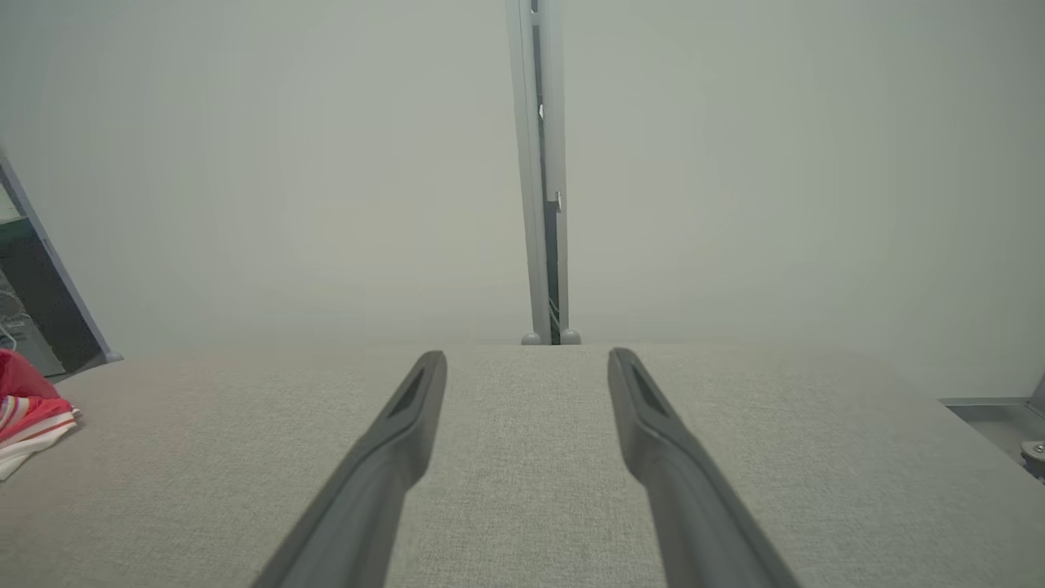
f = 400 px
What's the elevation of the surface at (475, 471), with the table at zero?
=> Roughly 0.000 m
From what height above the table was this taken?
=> Roughly 0.216 m
